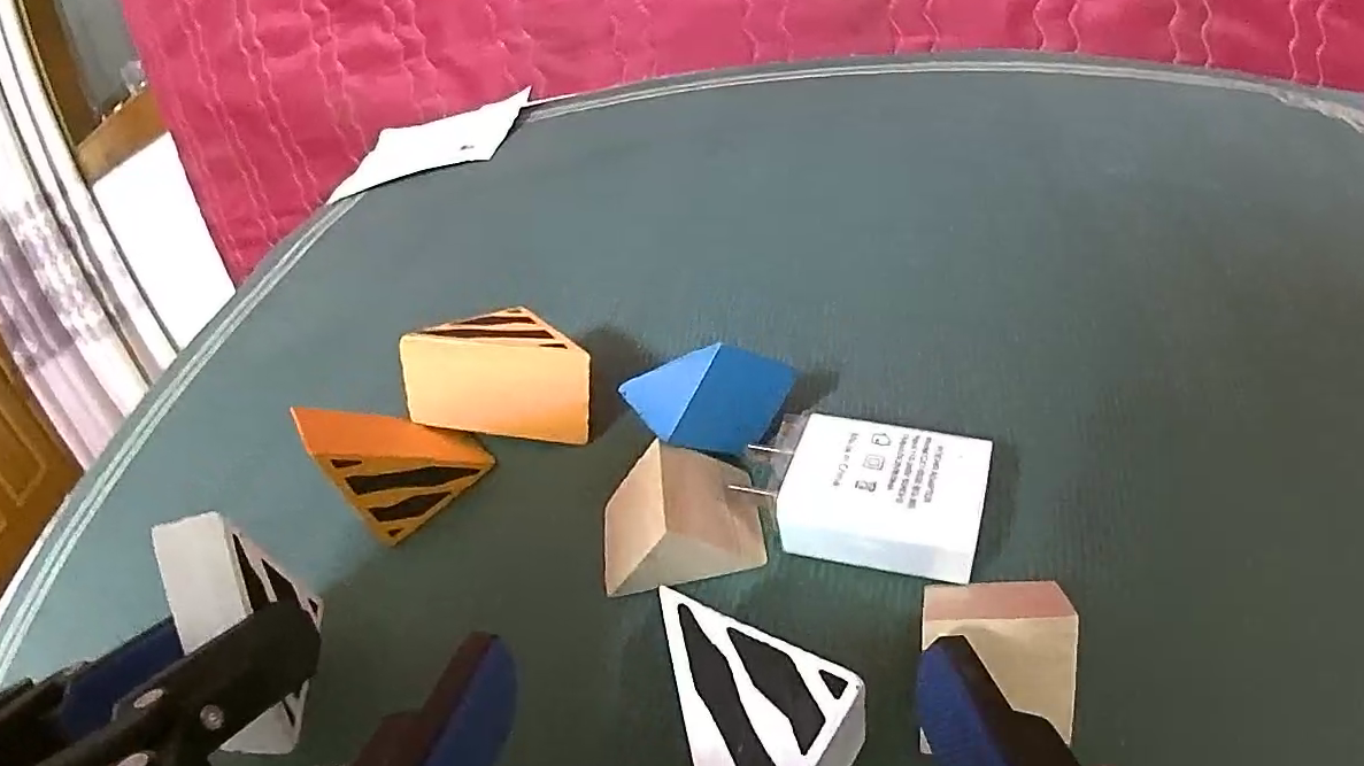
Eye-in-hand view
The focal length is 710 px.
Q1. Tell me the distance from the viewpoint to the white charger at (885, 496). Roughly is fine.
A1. About 6 inches

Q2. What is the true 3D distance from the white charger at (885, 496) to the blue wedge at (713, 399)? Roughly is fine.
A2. About 2 inches

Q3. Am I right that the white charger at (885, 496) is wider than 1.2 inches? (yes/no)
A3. Yes

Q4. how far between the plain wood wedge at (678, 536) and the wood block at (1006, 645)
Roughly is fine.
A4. About 3 inches

